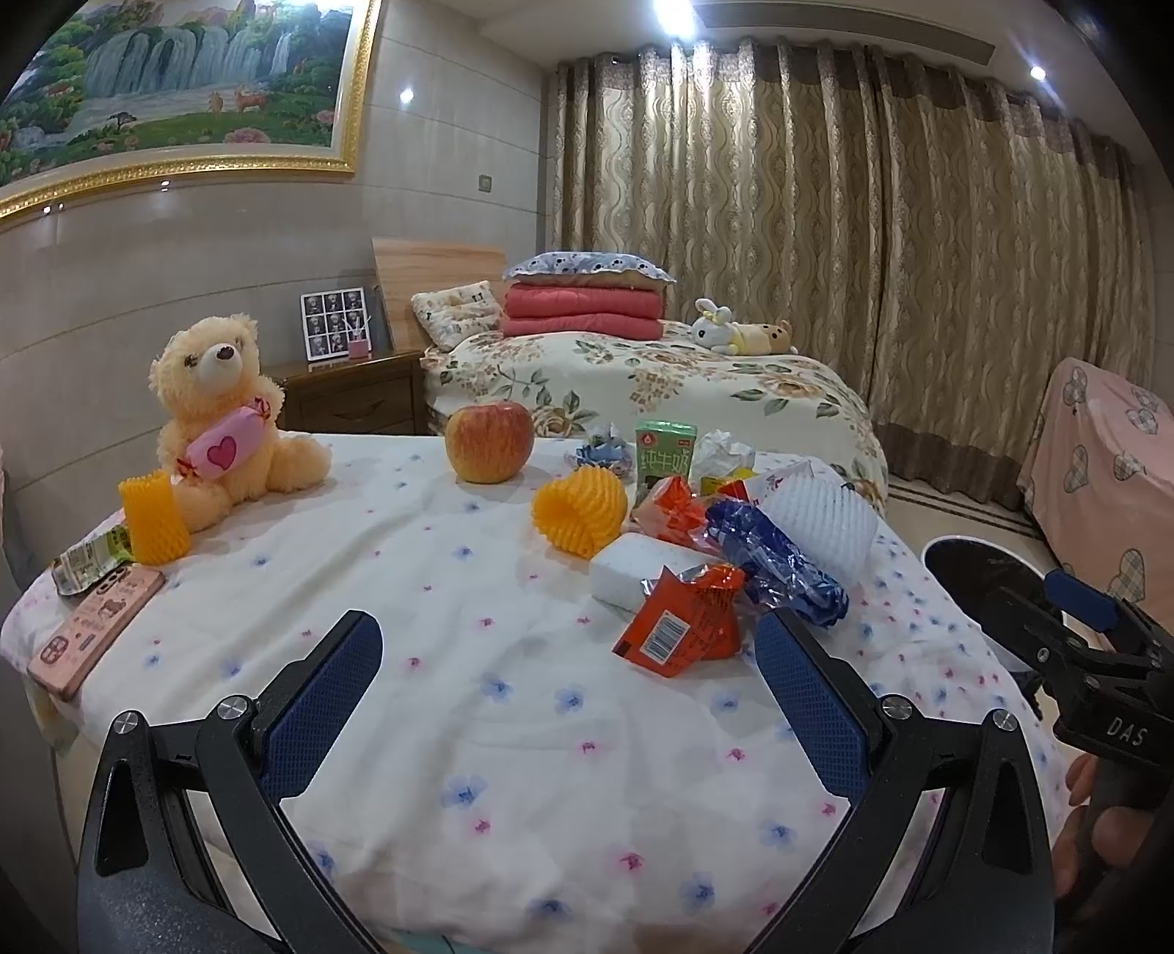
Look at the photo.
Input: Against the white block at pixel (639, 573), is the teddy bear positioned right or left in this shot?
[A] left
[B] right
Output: A
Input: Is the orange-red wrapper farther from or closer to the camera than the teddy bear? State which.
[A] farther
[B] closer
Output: B
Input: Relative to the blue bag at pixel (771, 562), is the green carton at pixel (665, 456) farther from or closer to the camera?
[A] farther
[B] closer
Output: A
